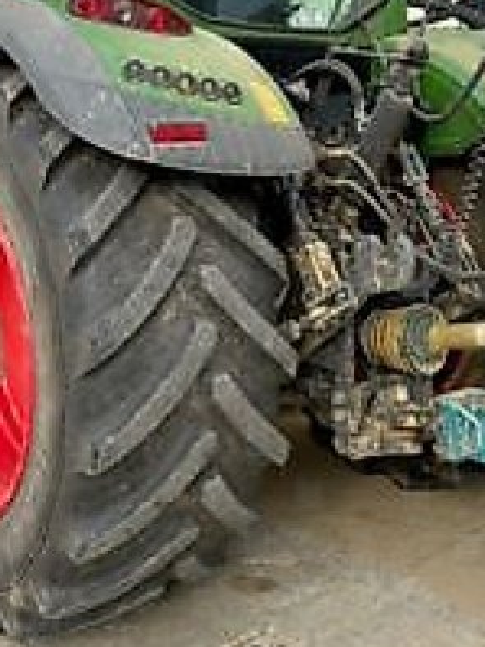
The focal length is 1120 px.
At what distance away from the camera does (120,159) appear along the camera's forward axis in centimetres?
225

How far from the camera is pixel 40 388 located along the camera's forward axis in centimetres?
231

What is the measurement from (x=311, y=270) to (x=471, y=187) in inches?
31.8

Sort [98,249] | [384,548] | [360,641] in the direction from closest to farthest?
[98,249] < [360,641] < [384,548]

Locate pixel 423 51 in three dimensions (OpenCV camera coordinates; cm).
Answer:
(46, -69, 280)

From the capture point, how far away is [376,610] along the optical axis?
2800mm

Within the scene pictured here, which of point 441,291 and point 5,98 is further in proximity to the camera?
point 441,291

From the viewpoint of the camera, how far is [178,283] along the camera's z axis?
7.31 feet

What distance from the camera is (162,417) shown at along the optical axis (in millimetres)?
2219

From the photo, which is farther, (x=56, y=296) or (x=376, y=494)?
(x=376, y=494)

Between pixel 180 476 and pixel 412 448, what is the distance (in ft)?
2.26

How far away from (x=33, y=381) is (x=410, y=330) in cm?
85

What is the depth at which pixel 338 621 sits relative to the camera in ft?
8.99

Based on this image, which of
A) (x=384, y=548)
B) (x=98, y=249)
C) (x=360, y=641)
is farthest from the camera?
(x=384, y=548)

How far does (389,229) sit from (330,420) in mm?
479

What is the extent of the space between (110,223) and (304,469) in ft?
5.87

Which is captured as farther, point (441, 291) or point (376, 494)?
point (376, 494)

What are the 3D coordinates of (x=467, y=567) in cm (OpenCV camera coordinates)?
(59, 64, 305)

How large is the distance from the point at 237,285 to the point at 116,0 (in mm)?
705

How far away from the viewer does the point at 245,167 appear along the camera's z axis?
221cm

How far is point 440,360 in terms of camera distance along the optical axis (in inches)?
102

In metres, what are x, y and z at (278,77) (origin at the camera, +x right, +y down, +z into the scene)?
(0.10, -0.69, 3.09)

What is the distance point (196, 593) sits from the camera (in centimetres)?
288
